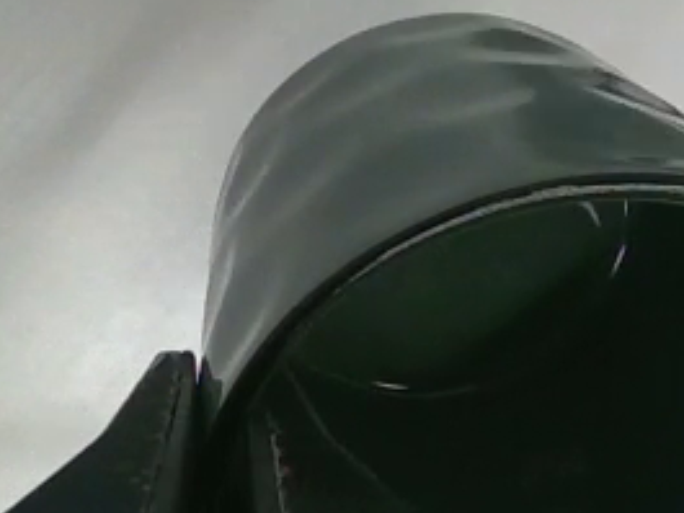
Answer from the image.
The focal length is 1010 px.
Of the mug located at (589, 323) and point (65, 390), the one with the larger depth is point (65, 390).
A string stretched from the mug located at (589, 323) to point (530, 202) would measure 8.9cm.
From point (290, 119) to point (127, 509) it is 8.0cm.
